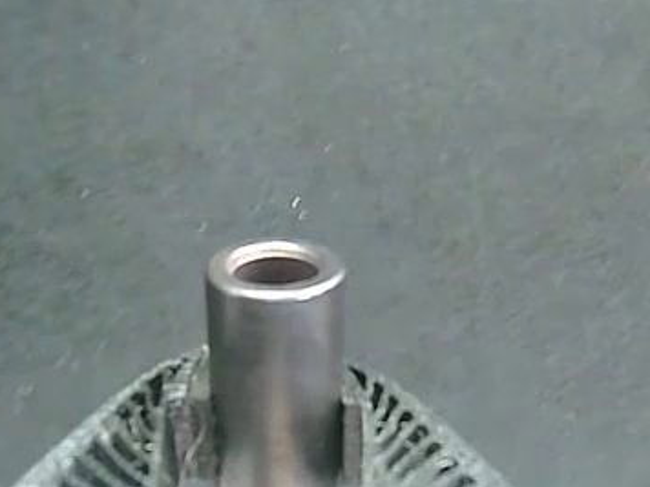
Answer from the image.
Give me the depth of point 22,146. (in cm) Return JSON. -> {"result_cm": 20.6}
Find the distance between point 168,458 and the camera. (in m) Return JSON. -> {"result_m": 0.109}
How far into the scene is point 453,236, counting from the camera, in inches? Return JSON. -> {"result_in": 9.5}
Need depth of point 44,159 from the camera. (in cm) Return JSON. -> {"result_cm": 20.7}
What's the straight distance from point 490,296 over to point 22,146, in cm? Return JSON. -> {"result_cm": 13.5}
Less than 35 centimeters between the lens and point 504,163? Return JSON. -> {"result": true}
